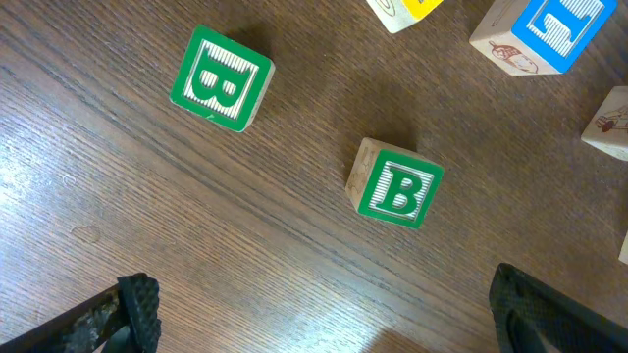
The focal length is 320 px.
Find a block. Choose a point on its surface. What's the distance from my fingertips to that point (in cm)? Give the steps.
Where the fingertips would meet: pixel (312, 289), depth ≈ 9.5 cm
Block: pixel (226, 73), depth ≈ 11.8 cm
Forward = object depth - fingertip depth = 11.8 - 9.5 = 2.3 cm
Right of the fingertips ≈ -3.2 cm
Down from the fingertips ≈ -7.2 cm
Distance = √(forward² + right² + down²) = √(2.3² + (-3.2)² + (-7.2)²) = 8.2 cm
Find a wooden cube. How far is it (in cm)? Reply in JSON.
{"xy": [399, 14], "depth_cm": 12.6}
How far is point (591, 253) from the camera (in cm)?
18.7
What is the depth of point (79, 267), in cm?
16.7
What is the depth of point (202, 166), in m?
0.157
